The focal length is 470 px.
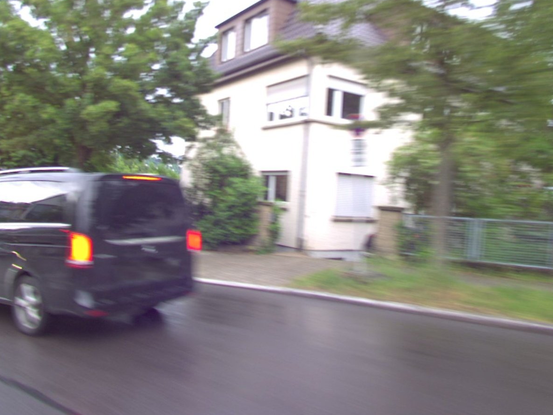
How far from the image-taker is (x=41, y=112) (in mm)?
11025

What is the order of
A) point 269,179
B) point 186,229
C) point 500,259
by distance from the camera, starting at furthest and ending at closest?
point 269,179 → point 500,259 → point 186,229

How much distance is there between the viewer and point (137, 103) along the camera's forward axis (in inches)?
429

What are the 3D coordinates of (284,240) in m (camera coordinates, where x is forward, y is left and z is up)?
(15.61, -0.24, -1.05)

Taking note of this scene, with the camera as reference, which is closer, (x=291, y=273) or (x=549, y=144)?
(x=549, y=144)

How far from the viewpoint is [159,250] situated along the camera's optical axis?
5471 millimetres

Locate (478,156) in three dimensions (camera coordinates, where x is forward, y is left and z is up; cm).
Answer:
(1232, -520, 129)

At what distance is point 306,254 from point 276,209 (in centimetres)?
177

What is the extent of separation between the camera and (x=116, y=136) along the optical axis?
38.6ft

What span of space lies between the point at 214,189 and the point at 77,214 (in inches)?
403

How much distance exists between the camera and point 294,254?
1441cm

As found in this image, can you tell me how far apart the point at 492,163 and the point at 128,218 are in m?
10.1

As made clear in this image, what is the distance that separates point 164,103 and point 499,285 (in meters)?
9.39

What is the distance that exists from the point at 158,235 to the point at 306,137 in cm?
997

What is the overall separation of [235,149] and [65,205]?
34.4ft

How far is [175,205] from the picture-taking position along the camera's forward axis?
576cm

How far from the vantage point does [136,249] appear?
516cm

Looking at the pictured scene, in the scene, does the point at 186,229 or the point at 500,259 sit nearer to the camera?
the point at 186,229

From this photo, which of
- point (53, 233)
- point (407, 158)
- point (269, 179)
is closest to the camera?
point (53, 233)

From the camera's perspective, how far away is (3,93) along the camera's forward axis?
11047 millimetres

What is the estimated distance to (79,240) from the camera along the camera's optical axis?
4.71 metres

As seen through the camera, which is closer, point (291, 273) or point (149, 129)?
point (291, 273)

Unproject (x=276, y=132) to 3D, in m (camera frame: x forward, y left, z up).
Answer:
(16.16, 0.01, 2.53)
